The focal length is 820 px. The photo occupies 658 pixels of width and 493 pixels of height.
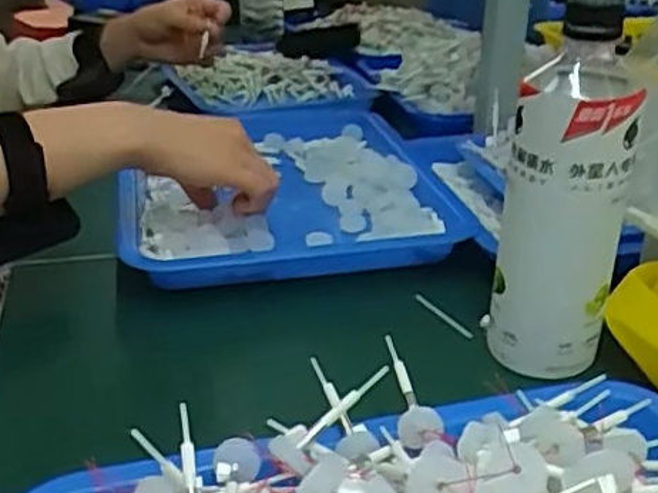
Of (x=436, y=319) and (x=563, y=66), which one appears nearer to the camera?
(x=563, y=66)

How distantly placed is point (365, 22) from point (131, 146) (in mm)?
720

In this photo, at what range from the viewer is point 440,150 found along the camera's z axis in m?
0.782

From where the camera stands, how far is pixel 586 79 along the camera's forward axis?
45.6cm

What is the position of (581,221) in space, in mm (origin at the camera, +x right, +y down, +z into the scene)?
(139, -14, 452)

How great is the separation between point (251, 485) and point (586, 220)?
232 millimetres

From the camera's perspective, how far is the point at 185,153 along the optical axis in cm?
58.8

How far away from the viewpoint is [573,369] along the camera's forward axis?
0.495 m

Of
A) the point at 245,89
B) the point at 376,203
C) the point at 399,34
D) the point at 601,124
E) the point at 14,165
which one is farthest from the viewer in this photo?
the point at 399,34

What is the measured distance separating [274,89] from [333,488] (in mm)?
837

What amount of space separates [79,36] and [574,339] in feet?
2.360

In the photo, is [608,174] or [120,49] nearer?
[608,174]

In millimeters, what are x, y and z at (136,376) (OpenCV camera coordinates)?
(-121, 82, 516)

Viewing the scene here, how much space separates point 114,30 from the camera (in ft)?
3.107

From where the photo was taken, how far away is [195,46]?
35.44 inches

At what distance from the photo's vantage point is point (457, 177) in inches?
29.70

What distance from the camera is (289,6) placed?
4.237 ft

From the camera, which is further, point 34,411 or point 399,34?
point 399,34

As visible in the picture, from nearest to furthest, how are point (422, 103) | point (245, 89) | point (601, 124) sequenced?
point (601, 124)
point (422, 103)
point (245, 89)

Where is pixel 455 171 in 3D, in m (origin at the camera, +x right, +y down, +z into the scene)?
(0.118, -0.070, 0.768)

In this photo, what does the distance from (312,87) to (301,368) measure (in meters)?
0.565

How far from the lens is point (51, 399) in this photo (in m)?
0.518

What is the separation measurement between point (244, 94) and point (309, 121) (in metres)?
0.158
